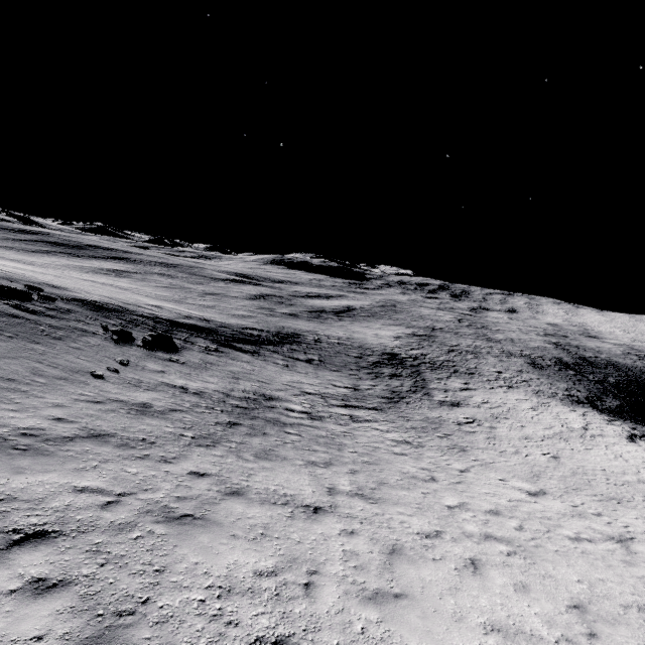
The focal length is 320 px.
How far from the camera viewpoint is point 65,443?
25.9ft

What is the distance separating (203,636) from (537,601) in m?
7.23

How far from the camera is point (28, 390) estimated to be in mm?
10055

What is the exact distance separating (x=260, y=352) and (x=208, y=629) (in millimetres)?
25875

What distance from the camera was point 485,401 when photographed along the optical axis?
99.2 ft

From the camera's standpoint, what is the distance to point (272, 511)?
26.0ft

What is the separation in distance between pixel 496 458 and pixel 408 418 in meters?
5.97

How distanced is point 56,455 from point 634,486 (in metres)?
24.7

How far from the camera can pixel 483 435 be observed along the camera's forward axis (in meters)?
22.0

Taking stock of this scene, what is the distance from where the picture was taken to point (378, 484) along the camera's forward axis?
38.3 ft

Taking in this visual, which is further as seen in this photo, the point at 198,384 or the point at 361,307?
the point at 361,307

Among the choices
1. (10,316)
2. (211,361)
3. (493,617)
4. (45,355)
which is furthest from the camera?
(211,361)

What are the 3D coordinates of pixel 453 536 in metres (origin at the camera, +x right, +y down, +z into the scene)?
(3.72, 6.11, 9.20)

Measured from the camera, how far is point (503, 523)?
424 inches

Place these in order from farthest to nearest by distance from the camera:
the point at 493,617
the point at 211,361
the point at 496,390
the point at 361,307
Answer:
the point at 361,307 → the point at 496,390 → the point at 211,361 → the point at 493,617

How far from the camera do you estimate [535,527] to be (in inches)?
431

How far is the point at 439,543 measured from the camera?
8625 millimetres

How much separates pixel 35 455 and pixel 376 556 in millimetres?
7905

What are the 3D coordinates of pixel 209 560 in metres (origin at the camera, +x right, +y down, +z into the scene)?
(-2.02, 4.24, 5.73)

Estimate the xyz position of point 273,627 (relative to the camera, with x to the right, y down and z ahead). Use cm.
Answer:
(-73, 458, 484)

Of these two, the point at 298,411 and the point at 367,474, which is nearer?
the point at 367,474

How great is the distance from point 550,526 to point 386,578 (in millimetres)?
8279
